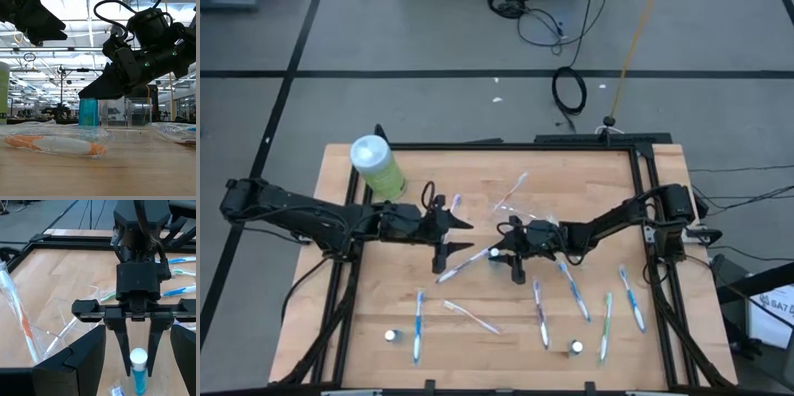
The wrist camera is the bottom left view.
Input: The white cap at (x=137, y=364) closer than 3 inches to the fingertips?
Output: No
